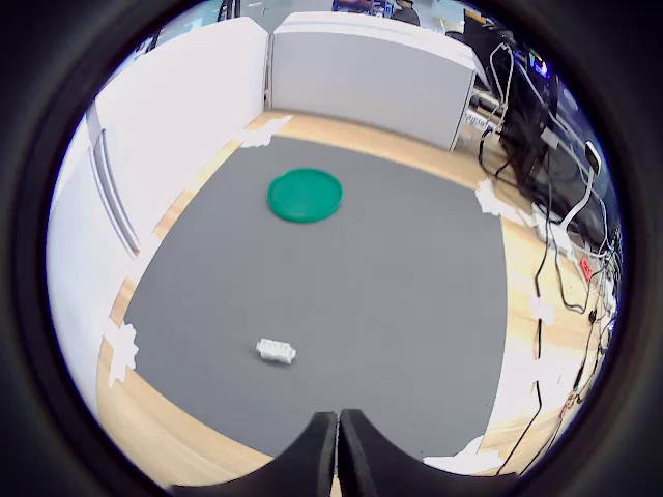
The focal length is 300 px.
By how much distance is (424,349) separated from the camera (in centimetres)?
23.4

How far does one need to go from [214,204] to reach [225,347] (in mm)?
173

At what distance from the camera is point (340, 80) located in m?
0.39

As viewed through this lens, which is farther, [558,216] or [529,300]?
[558,216]

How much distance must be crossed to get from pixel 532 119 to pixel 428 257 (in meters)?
0.35

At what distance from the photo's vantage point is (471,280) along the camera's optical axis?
0.28m

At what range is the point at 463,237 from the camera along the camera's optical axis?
1.018ft

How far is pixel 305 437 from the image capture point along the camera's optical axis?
55mm

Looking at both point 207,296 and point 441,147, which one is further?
point 441,147

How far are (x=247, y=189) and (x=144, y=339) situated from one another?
0.718 ft

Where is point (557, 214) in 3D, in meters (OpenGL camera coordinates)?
(0.436, 0.082, -0.370)

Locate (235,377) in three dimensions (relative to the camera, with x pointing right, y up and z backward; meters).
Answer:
(-0.081, -0.100, -0.209)

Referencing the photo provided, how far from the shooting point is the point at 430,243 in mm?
301

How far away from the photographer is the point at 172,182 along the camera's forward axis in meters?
0.30

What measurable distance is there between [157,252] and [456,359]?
0.33 meters

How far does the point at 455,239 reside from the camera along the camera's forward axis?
1.008 ft

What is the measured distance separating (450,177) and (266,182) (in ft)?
0.82

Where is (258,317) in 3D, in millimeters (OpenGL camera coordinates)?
(-65, -52, -242)

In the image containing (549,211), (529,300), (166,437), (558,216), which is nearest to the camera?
(166,437)

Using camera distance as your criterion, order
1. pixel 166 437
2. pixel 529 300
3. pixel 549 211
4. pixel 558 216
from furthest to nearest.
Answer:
pixel 558 216
pixel 549 211
pixel 529 300
pixel 166 437

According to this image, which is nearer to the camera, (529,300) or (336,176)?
(529,300)

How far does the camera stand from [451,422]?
0.626 feet

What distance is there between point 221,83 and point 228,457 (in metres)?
0.45
